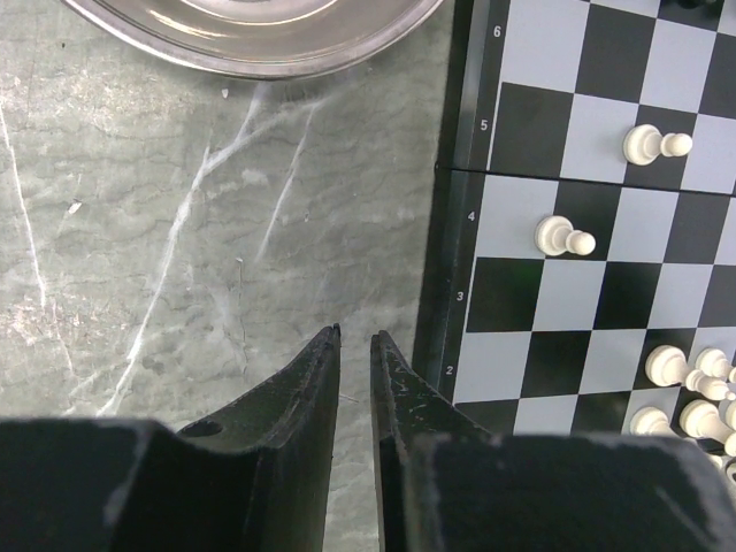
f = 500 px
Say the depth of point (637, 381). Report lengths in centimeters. 23.6
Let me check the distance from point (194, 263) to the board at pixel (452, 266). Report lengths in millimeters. 96
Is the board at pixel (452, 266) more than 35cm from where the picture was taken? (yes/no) no
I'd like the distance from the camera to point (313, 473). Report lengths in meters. 0.093
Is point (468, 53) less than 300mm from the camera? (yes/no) yes
